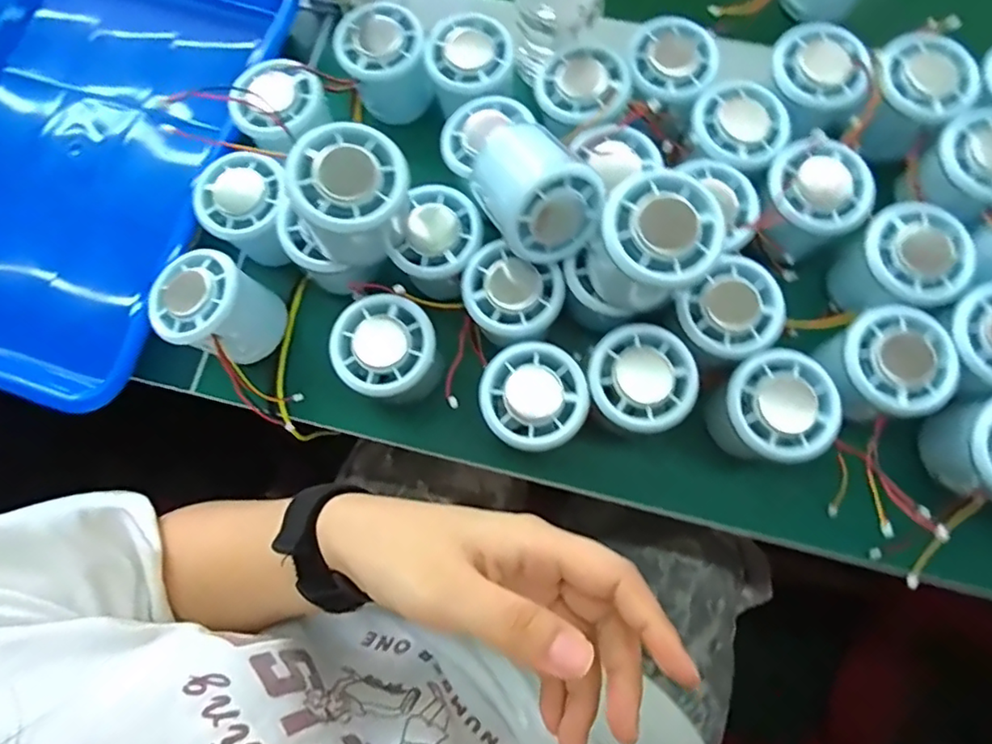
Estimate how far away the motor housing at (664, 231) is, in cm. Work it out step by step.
Edges: (649, 169), (649, 311)
True span ≈ 7.2 cm
Apparent span = 311 − 169 = 142 px
Focal length ≈ 590 px
Depth = focal length × true span / apparent span = 590 × 7.2 / 142 = 29.9 cm
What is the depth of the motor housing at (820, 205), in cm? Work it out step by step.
Edges: (815, 130), (815, 251)
True span ≈ 7.4 cm
Apparent span = 251 − 130 = 121 px
Depth = focal length × true span / apparent span = 590 × 7.4 / 121 = 36.1 cm
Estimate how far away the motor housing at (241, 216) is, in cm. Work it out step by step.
Edges: (256, 153), (257, 263)
True span ≈ 7.1 cm
Apparent span = √((257 − 256)² + (263 − 153)²) = 110 px
Depth = focal length × true span / apparent span = 590 × 7.1 / 110 = 38.1 cm
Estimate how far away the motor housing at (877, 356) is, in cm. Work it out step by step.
Edges: (813, 357), (958, 357)
True span ≈ 8.3 cm
Apparent span = 958 − 813 = 145 px
Depth = focal length × true span / apparent span = 590 × 8.3 / 145 = 33.8 cm
